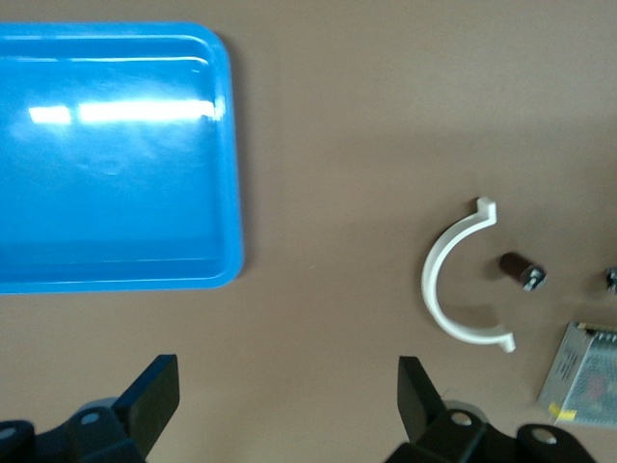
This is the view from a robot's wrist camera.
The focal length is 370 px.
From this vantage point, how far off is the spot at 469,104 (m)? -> Looks like 0.398 m.
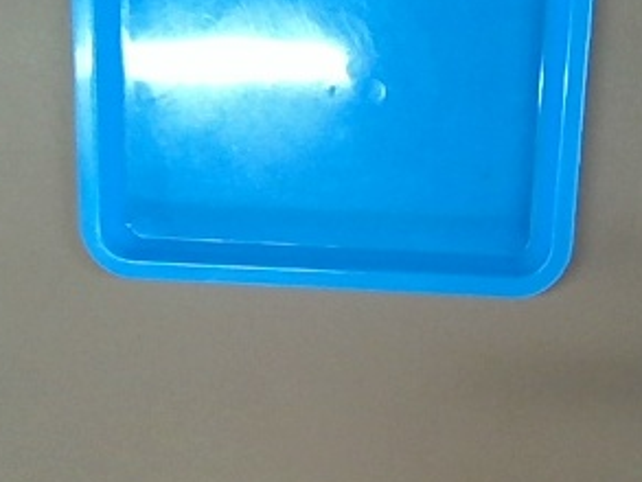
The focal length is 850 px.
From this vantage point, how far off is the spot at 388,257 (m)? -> Looks like 0.591 m.
